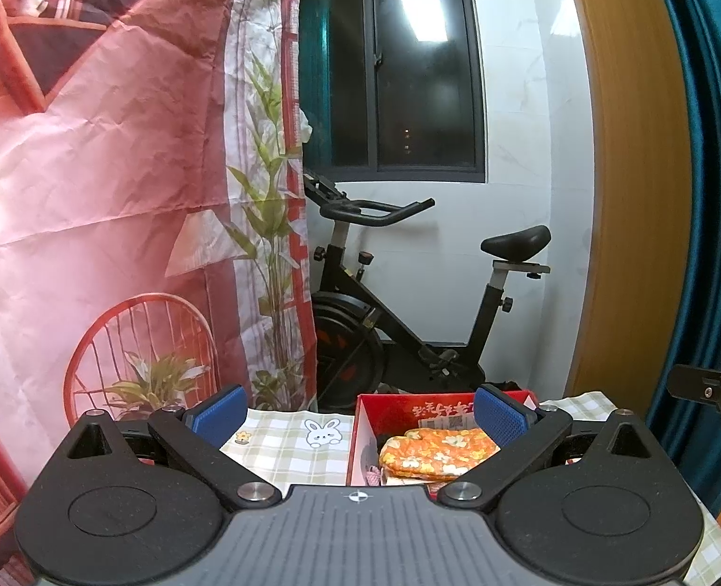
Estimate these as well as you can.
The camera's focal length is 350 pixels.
the point at <418, 380> ↔ the point at <482, 336> distance (metres) = 0.318
distance camera to the point at <654, 317> (metres) = 0.706
the point at <418, 380> depth estimate (metres) = 1.347
the point at <543, 76> depth (from camera) (metres) = 1.109
the point at <527, 313> depth (metres) = 1.413
